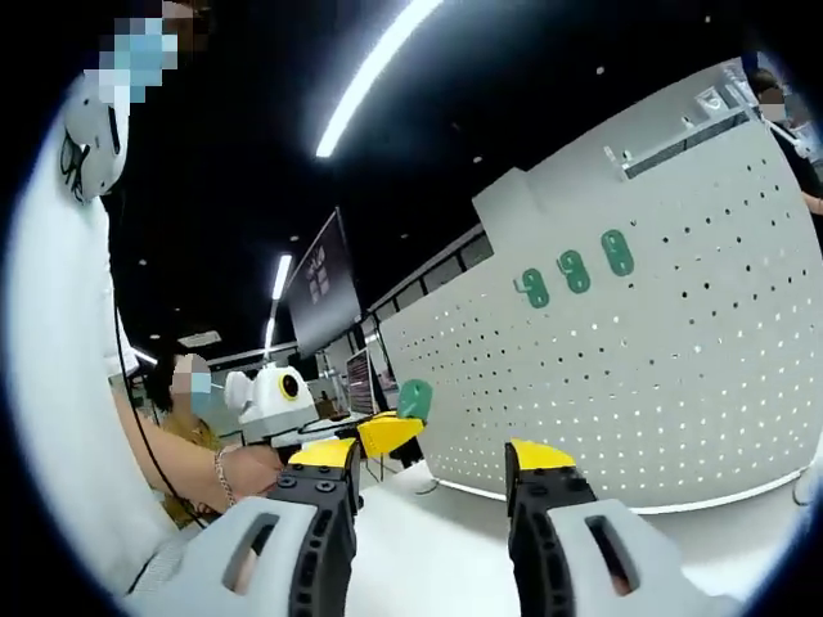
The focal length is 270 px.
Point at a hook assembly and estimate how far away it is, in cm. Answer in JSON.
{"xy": [413, 397], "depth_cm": 20.2}
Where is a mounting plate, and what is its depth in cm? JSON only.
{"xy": [642, 373], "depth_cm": 20.3}
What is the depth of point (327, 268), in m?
0.819
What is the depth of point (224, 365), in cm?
494.6
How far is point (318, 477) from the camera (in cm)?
7.0
